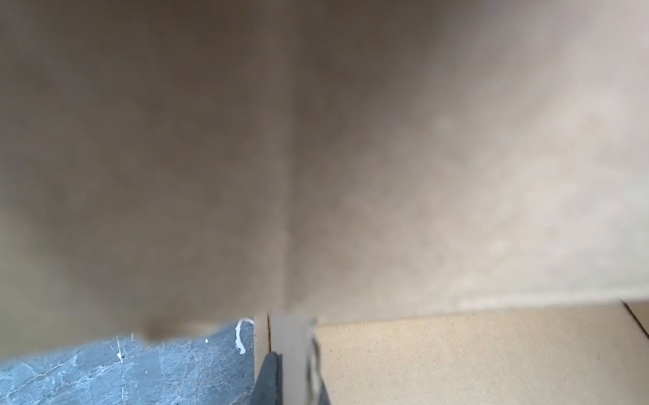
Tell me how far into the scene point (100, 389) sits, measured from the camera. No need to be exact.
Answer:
roughly 19 centimeters
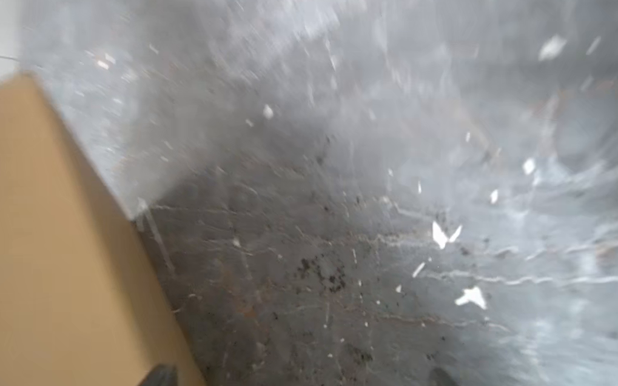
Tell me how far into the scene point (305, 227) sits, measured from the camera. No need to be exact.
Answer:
roughly 22 centimeters
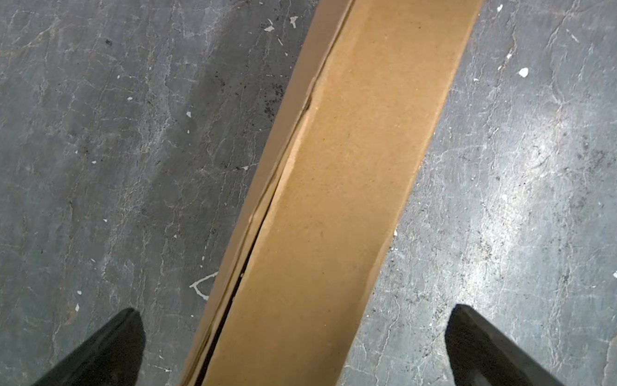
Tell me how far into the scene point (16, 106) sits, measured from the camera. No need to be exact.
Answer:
roughly 33 centimeters
